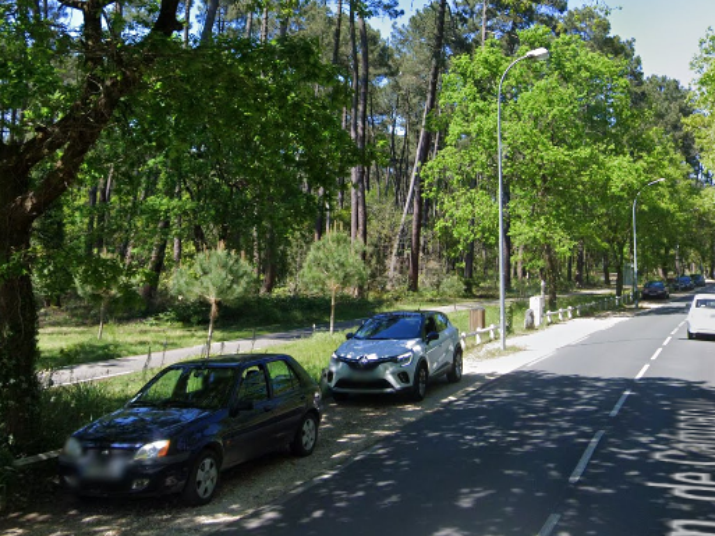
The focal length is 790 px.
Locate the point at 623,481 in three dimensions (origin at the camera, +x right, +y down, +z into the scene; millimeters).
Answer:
(3028, 2363, 9209)

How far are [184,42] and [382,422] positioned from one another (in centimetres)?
733

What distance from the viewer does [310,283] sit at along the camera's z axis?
33850 mm

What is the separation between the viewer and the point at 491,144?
35109 millimetres

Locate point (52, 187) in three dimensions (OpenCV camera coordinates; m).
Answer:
(-3.42, -0.95, 9.12)

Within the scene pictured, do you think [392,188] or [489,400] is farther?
[392,188]

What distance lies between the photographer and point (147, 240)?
24.5m

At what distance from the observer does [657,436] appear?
1152 cm

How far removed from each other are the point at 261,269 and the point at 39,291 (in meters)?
32.6

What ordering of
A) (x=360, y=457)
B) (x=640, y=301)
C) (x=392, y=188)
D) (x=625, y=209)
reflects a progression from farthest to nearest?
(x=392, y=188) > (x=640, y=301) > (x=625, y=209) > (x=360, y=457)

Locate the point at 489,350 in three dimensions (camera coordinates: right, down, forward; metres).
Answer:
(4.05, 2.39, 24.30)

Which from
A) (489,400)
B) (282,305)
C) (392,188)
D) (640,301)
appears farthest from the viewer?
(392,188)

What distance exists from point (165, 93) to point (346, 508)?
498cm

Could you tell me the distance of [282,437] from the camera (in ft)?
34.4

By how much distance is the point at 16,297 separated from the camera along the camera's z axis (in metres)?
9.51

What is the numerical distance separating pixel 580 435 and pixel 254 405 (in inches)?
192

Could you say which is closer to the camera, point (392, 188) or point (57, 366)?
point (57, 366)

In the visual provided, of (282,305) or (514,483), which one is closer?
(514,483)

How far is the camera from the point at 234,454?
9.45 m

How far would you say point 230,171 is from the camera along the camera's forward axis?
1116 centimetres

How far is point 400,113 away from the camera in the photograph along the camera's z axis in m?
63.8

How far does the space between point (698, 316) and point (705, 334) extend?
2.72 feet

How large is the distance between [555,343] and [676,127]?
54091 millimetres
